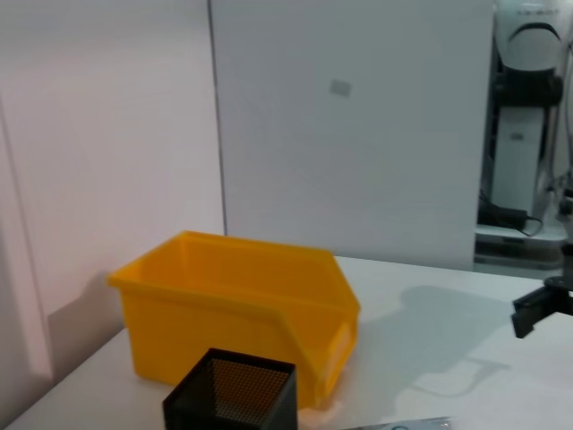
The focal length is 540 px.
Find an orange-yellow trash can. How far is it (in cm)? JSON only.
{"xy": [234, 281], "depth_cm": 61.7}
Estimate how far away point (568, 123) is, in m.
2.211
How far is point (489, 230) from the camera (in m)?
2.318
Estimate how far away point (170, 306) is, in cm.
50.6
